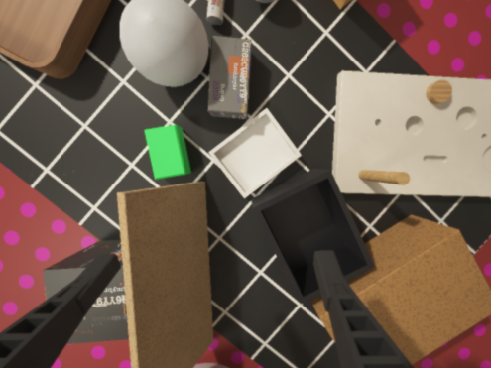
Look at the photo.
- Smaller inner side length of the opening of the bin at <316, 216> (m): 0.061
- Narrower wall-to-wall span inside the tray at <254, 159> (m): 0.049
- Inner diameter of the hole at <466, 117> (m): 0.023
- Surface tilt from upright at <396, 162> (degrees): 90
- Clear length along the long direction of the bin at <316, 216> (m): 0.081
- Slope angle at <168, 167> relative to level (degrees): 0
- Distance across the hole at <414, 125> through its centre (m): 0.019
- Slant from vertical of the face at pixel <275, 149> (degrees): 90
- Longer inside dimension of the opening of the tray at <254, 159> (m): 0.063
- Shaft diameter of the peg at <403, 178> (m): 0.010
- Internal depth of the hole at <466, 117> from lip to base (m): 0.006
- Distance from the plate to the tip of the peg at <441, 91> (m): 0.007
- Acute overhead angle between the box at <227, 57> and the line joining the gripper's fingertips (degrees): 85
